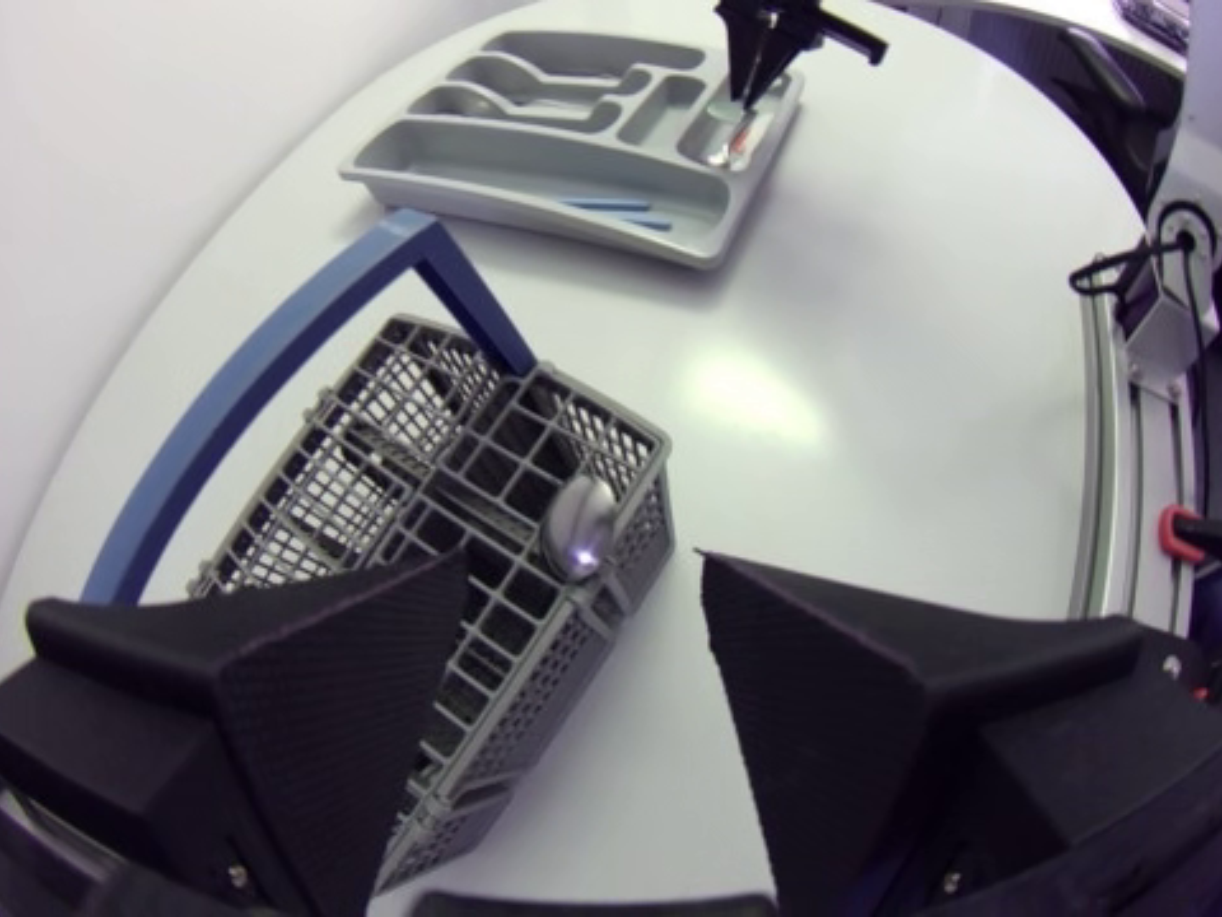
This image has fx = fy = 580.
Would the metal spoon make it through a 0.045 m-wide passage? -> Yes.
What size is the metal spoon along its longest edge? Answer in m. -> It's about 0.035 m long.
